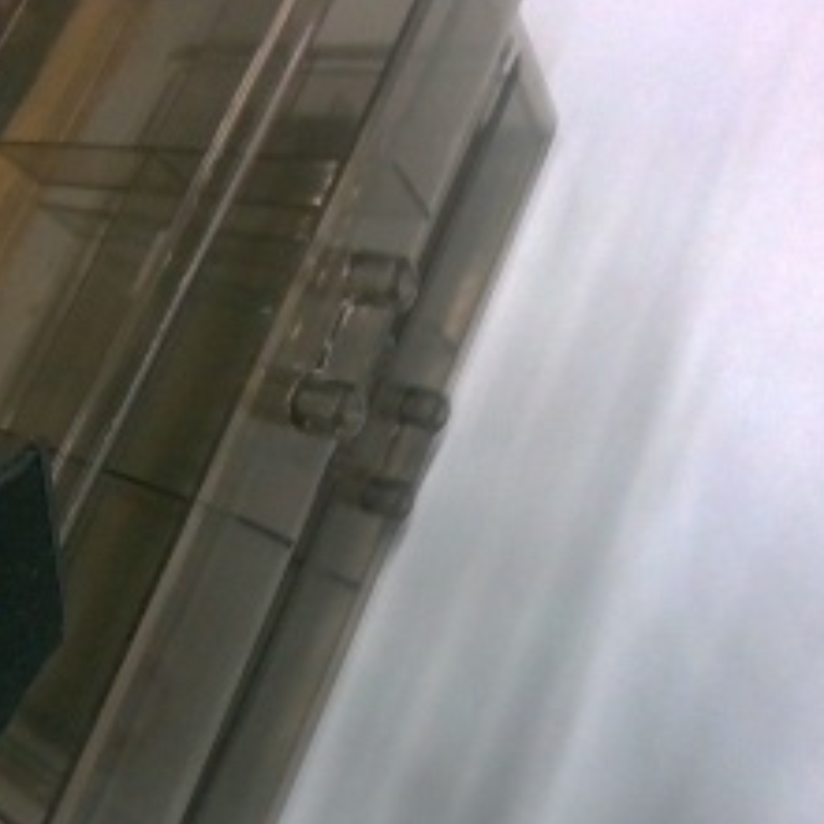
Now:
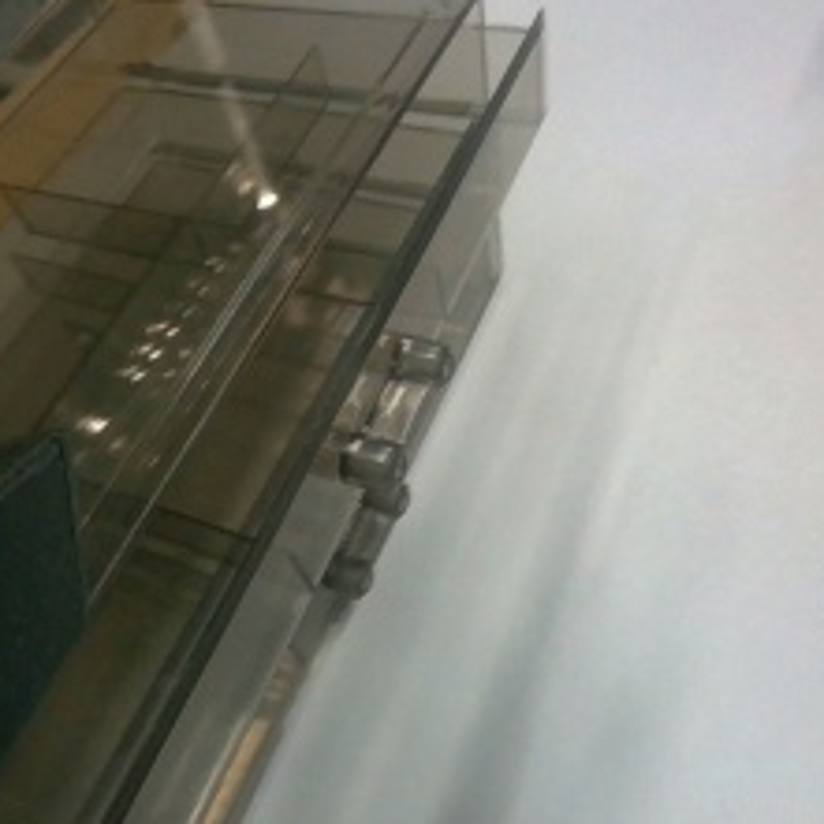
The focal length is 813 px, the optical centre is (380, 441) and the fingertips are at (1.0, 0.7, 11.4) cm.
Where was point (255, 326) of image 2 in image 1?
[184, 272]
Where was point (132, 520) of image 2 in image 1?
[99, 482]
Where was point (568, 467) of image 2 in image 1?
[637, 346]
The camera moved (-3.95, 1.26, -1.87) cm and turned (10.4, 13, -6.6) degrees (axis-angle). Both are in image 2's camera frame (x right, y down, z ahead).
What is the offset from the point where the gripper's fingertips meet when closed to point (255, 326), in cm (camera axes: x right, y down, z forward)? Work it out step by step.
In image 1: (184, 272)
Lens distortion: small
With the camera's turn undone = (184, 272) rotated by (-10.4, -13, 6.6) degrees = (-4, 381)
Parallax in x = -4 − 255 = -259 px
Pixels from centre = -4 − 380 = -384 px
Depth = (focal length × move right − pixels from centre × move ahead) / parallax = (813 × (-3.95) − (-384) × (-1.87)) / (-259) = (-3211.35 − 718.08) / (-259) = -3929.43 / (-259) = 15.2 cm
Right of the camera = (x − centre x) × depth / focal length = (255 − 380) × 15.2 / 813 = -2.3 cm
Down from the camera = (y − centre y) × depth / focal length = (326 − 441) × 15.2 / 813 = -2.2 cm
From the fingertips = (right, down, depth) − fingertips = (-2.3, -2.2, 15.2) − (1.0, 0.7, 11.4) = (-3.3, -2.9, 3.8) cm
Between the fingers? no
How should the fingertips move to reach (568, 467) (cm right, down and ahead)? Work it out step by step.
In image 1: (637, 346)
Lens distortion: small
With the camera's turn undone = (637, 346) rotated by (-10.4, -13, 6.6) degrees = (445, 514)
Parallax in x = 445 − 568 = -123 px
Pixels from centre = 445 − 380 = 65 px
Depth = (focal length × move right − pixels from centre × move ahead) / parallax = (813 × (-3.95) − 65 × (-1.87)) / (-123) = (-3211.35 − (-121.55)) / (-123) = -3089.8 / (-123) = 25.1 cm
Right of the camera = (x − centre x) × depth / focal length = (568 − 380) × 25.1 / 813 = 5.8 cm
Down from the camera = (y − centre y) × depth / focal length = (467 − 441) × 25.1 / 813 = 0.8 cm
From the fingertips = (right, down, depth) − fingertips = (5.8, 0.8, 25.1) − (1.0, 0.7, 11.4) = (4.8, 0.1, 13.7) cm
Between the fingers? no
